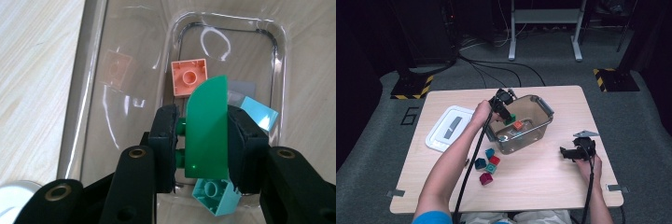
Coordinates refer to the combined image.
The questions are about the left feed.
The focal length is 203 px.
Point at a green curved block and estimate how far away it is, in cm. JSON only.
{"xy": [207, 130], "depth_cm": 9.4}
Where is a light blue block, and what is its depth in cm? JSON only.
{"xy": [259, 114], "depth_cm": 17.2}
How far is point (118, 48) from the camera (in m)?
0.219
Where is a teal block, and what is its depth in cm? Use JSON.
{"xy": [214, 196], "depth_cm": 17.5}
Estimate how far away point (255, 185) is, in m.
0.078
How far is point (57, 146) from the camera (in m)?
0.211
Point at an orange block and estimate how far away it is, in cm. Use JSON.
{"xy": [187, 77], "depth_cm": 19.0}
